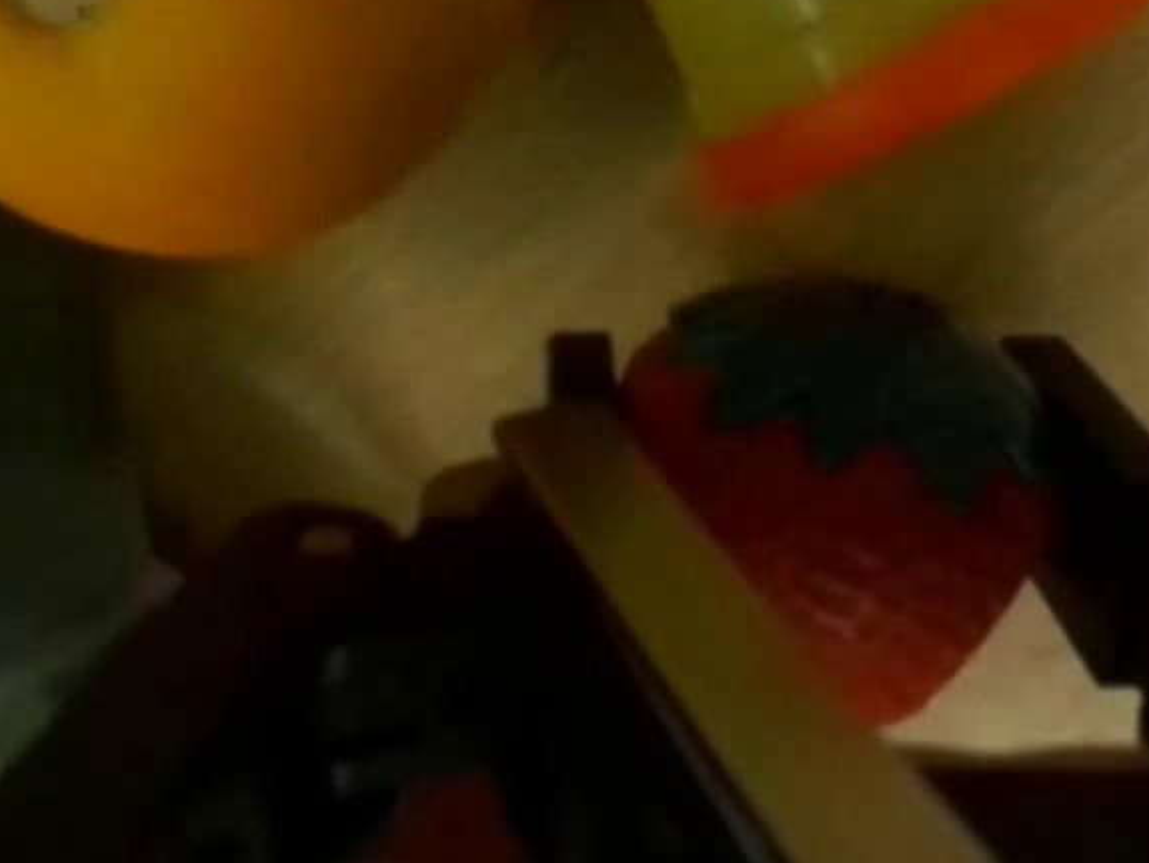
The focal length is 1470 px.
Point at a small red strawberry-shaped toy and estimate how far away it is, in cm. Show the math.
Pixel: (827, 415)
Endpoints: (728, 289), (998, 616)
Apparent size = sqrt((998 - 728)^2 + (616 - 289)^2) = 424 px
Actual size: about 4.2 cm
Distance from the camera = focal length * actual size / apparent size = 1470 * 4.2 / 424 = 14.6 cm
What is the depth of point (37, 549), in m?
0.176
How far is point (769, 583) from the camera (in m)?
0.134
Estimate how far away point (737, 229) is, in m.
0.189
